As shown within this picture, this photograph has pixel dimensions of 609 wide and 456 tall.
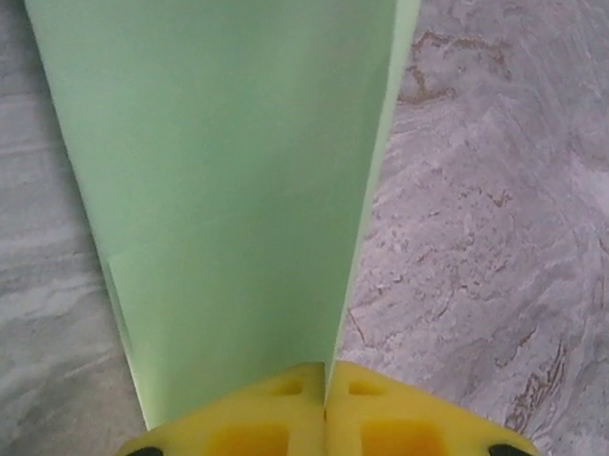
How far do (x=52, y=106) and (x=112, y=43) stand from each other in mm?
13

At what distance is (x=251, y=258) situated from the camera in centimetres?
9.4

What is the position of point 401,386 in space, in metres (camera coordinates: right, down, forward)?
(0.015, 0.024, 0.081)

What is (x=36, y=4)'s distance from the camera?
7.4cm

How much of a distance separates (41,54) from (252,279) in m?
0.049

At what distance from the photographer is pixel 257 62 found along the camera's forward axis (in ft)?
0.302

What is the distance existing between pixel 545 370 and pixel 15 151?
177 mm

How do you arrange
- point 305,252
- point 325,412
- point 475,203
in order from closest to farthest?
point 325,412 < point 305,252 < point 475,203

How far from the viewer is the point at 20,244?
0.074 meters

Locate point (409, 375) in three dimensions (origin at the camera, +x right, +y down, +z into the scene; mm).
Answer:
(26, 37, 132)

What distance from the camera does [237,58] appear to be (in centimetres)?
9.0

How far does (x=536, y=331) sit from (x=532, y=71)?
0.095m

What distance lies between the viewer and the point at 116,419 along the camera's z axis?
0.083 m

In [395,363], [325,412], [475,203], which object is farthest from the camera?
[475,203]

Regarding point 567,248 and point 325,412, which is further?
point 567,248

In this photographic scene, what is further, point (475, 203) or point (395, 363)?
point (475, 203)

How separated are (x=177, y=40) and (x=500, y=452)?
0.244ft

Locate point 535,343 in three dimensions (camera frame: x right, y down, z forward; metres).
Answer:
(0.079, 0.039, 0.179)

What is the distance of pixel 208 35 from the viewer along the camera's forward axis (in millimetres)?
86

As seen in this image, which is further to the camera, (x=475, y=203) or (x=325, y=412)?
(x=475, y=203)

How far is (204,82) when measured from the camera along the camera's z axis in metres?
0.086

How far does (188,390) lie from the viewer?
8.7cm
